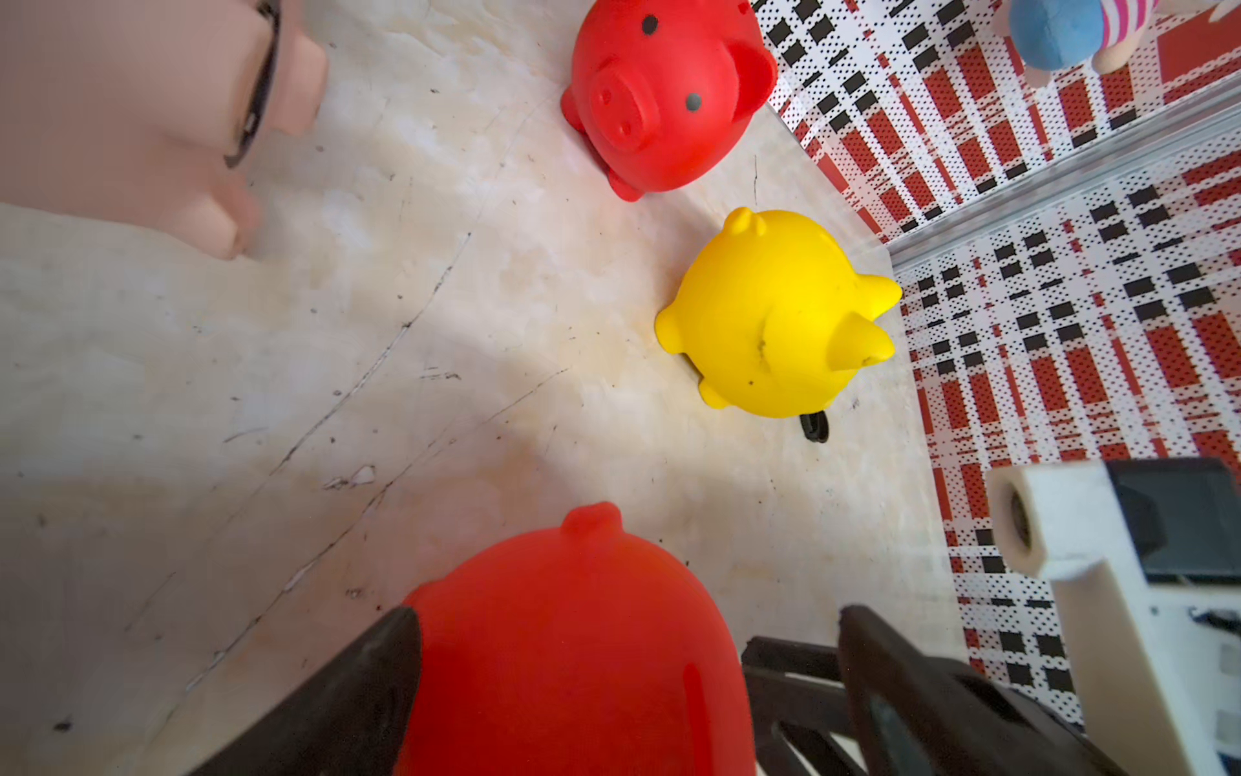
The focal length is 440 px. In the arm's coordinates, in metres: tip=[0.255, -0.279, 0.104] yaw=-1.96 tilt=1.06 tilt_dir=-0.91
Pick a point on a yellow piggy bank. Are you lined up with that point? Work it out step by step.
Yellow piggy bank: pixel (773, 311)
Going straight down, the gripper lands at: (455, 608)
Offset right in the image ≈ 0.113 m
Offset up in the image ≈ 0.127 m
Image right, in the arm's axes = (cos(yaw), sin(yaw)) = (cos(-1.96), sin(-1.96)) = (-0.379, -0.925)
Image up, in the arm's axes = (-sin(yaw), cos(yaw)) = (0.925, -0.379)
Move = offset right × image right + offset up × image up = 0.113 × (-0.379, -0.925) + 0.127 × (0.925, -0.379) = (0.075, -0.153) m
Goal = tip + move = (0.255, -0.279) + (0.075, -0.153) = (0.330, -0.432) m
Distance to move = √(0.075² + (-0.153)²) = 0.170 m
Lined up (within 0.02 m)? 0.170 ≥ 0.02, so no
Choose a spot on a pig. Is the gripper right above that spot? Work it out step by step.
Pig: pixel (674, 66)
Going straight down, the gripper lands at: (455, 608)
Offset right in the image ≈ 0.038 m
Offset up in the image ≈ 0.221 m
Image right, in the arm's axes = (cos(yaw), sin(yaw)) = (cos(-1.96), sin(-1.96)) = (-0.379, -0.925)
Image up, in the arm's axes = (-sin(yaw), cos(yaw)) = (0.925, -0.379)
Move = offset right × image right + offset up × image up = 0.038 × (-0.379, -0.925) + 0.221 × (0.925, -0.379) = (0.190, -0.119) m
Goal = tip + move = (0.255, -0.279) + (0.190, -0.119) = (0.445, -0.398) m
Distance to move = √(0.190² + (-0.119)²) = 0.224 m
Lined up (within 0.02 m)? 0.224 ≥ 0.02, so no
